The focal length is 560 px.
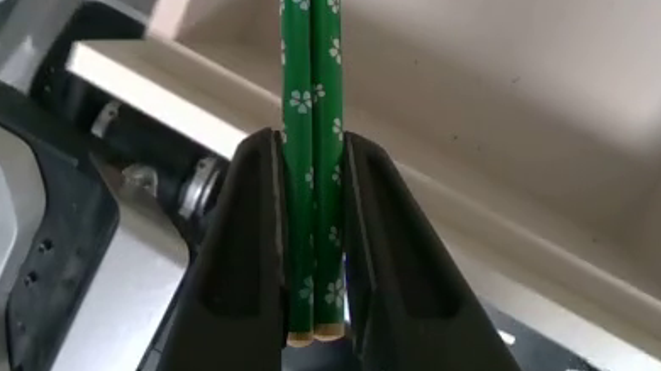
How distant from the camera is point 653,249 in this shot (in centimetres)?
39.1

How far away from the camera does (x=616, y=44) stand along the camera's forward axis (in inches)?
17.33

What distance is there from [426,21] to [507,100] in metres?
0.090

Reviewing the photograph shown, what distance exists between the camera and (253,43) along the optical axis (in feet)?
1.379

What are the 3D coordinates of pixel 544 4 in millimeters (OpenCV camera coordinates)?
(163, -139, 438)

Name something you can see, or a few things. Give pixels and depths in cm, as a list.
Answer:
- open drawer [544, 63]: 44.7 cm

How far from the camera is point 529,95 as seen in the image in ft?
1.486

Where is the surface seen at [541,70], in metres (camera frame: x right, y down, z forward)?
(0.163, -0.090, 0.448)

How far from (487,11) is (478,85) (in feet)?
0.189

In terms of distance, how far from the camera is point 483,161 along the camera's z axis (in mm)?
472

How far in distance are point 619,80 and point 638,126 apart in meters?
0.038

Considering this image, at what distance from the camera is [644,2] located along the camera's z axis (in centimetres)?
43.1

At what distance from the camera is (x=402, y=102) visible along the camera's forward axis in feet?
1.526

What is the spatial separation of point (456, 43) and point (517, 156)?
105 mm

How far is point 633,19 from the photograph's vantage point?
1.427 feet
